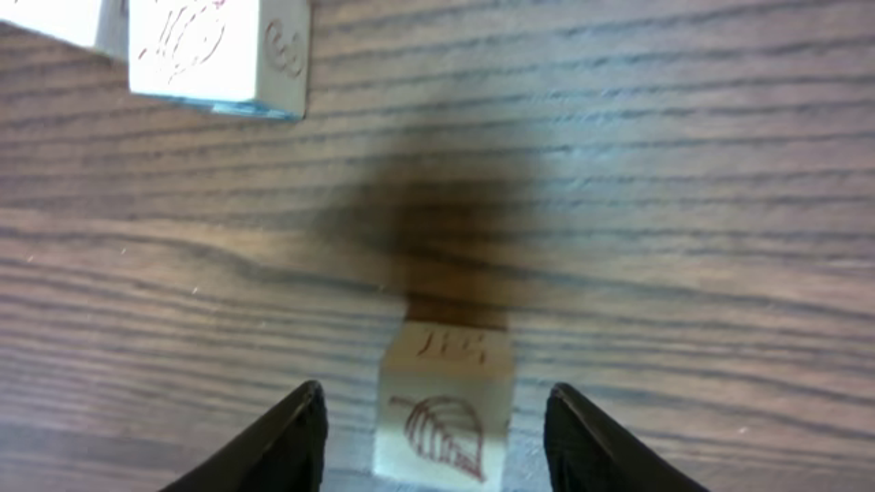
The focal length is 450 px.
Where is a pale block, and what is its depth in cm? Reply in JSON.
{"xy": [445, 402], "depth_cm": 9.7}
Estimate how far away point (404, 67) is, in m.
0.119
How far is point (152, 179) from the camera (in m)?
0.131
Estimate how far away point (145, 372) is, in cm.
14.0
